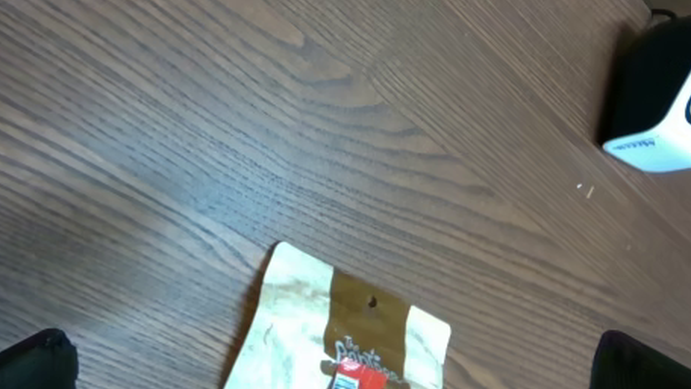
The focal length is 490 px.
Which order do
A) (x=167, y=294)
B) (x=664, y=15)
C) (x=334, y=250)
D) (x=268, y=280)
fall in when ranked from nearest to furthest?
(x=167, y=294) < (x=268, y=280) < (x=334, y=250) < (x=664, y=15)

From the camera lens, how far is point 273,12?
0.929 feet

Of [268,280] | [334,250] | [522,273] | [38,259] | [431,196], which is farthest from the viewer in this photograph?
[522,273]

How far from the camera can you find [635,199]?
0.473m

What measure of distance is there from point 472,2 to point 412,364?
0.259 metres

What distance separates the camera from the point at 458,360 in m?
0.365

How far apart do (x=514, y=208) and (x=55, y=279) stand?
31.6 cm

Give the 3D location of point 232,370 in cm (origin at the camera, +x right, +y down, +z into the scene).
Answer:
(-6.4, 9.9, 27.7)

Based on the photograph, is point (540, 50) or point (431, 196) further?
point (540, 50)

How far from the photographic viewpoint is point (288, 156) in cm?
29.1

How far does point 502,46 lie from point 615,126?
13.2 cm

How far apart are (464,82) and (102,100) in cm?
24.3

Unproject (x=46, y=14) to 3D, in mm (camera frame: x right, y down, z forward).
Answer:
(-142, -86, 225)

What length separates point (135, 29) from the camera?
245 millimetres

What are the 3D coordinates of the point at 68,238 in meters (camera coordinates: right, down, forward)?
(-0.135, 0.021, 0.234)

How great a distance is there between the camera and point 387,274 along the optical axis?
1.083 feet

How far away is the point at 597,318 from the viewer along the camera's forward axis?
0.450 meters

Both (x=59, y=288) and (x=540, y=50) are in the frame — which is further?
(x=540, y=50)

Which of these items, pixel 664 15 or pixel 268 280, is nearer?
pixel 268 280

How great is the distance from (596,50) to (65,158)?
1.395 ft

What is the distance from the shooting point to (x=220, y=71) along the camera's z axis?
26.9cm

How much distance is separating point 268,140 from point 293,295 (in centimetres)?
9.1

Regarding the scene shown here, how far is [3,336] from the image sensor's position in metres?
0.221
